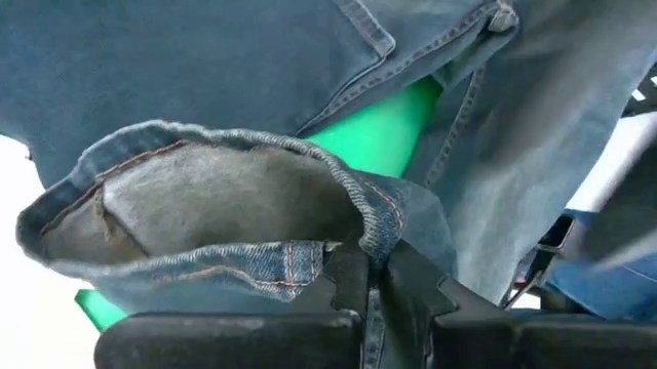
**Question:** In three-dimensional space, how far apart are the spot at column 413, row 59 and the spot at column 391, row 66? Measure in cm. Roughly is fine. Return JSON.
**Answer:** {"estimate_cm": 2}

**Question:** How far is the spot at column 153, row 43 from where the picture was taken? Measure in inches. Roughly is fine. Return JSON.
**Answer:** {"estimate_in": 11}

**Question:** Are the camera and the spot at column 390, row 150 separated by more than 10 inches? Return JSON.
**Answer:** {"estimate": true}

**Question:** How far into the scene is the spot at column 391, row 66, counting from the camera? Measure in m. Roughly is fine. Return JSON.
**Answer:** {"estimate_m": 0.30}

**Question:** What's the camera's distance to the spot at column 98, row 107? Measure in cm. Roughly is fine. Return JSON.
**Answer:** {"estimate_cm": 27}

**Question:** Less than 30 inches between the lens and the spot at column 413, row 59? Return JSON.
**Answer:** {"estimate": true}

